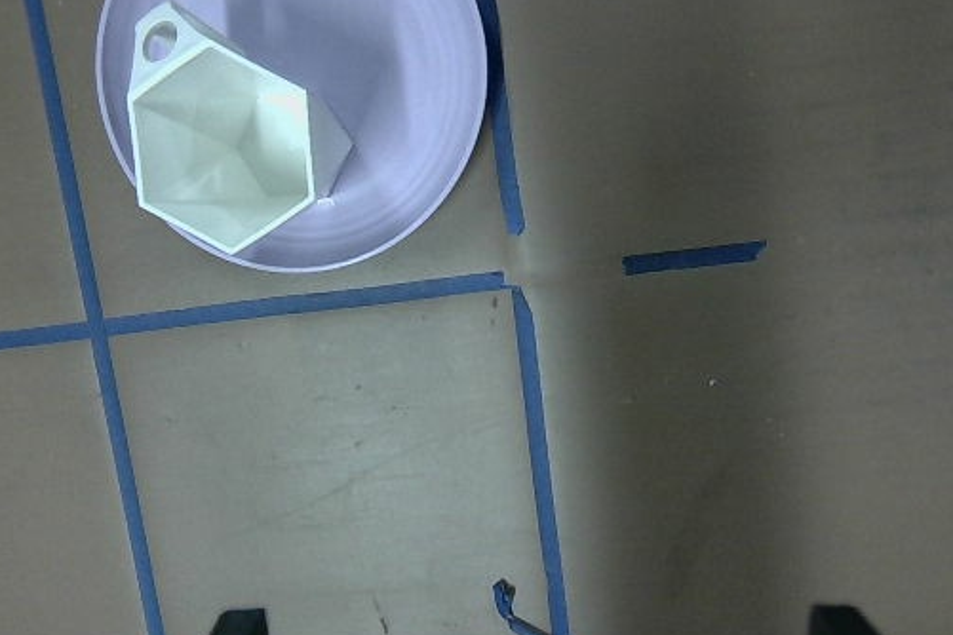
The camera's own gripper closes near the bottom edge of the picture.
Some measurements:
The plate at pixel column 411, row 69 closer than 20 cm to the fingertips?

No

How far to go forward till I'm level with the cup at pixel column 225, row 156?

Counting only the direction the gripper points, the cup at pixel column 225, row 156 is ahead of the jaw tips by 298 mm.

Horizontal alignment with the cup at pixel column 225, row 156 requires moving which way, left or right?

The side of the gripper that the cup at pixel column 225, row 156 is on is the left.

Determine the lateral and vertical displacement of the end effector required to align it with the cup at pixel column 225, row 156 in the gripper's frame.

Aligning the claw with the cup at pixel column 225, row 156 in the gripper frame takes 139 mm to the left and 99 mm up.

